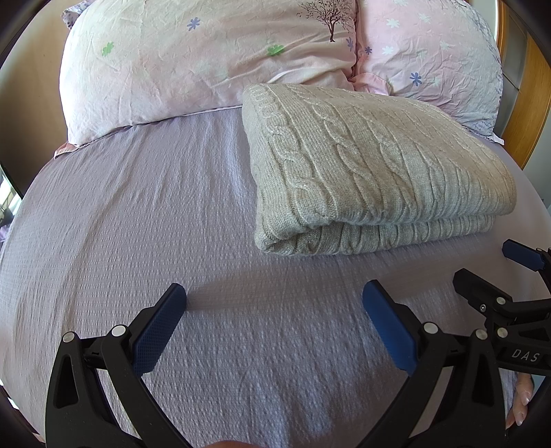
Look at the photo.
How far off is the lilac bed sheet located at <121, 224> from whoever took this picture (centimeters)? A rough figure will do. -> About 15 cm from the camera.
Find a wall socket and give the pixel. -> This photo doesn't show any wall socket.
